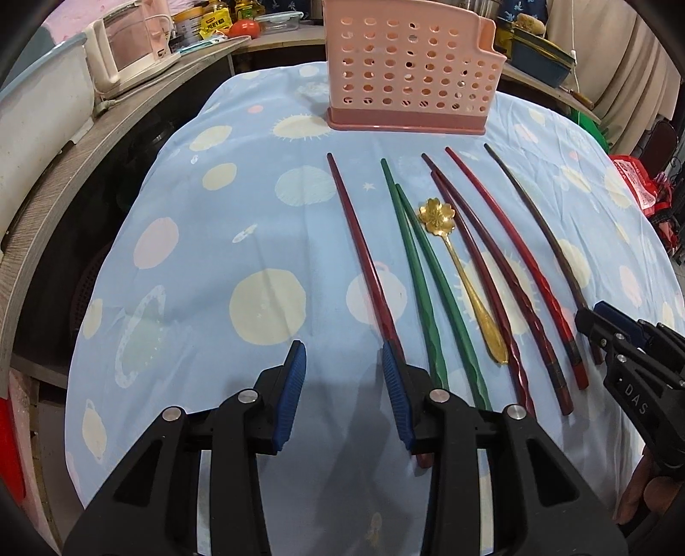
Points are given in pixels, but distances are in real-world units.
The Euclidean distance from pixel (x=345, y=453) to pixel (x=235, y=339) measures 8.4 cm.
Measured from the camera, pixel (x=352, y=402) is 12.0 cm away.
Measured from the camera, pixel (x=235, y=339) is 13.5 cm away.
